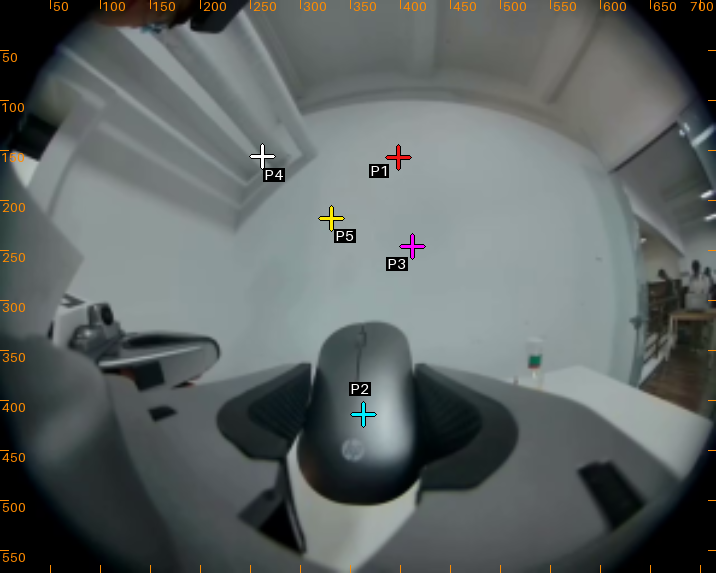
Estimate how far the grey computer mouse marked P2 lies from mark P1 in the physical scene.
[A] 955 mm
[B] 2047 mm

[A]

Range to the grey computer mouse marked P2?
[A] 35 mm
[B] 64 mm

[B]

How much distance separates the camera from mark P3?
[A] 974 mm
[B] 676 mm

[B]

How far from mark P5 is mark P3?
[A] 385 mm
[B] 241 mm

[A]

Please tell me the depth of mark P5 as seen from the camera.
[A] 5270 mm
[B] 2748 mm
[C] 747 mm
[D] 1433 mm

[C]

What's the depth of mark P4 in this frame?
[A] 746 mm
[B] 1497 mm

[A]

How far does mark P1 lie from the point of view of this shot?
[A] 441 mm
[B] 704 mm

[B]

